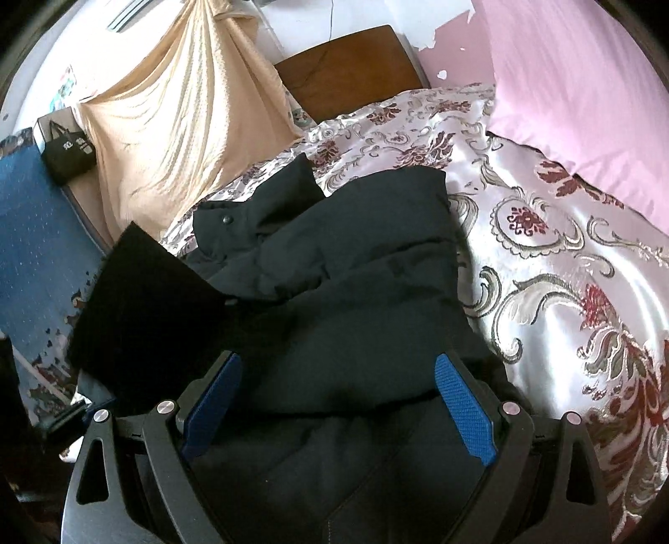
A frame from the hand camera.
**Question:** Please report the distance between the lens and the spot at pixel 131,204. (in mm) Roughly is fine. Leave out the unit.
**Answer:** 915

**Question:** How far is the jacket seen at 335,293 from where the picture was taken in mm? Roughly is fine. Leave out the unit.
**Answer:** 181

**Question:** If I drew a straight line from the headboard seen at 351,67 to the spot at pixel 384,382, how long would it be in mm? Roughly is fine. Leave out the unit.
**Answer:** 1541

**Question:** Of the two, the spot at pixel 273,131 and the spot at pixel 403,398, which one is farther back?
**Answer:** spot at pixel 273,131

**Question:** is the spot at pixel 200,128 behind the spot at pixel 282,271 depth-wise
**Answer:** yes

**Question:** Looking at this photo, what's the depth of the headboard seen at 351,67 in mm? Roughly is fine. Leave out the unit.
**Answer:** 1045

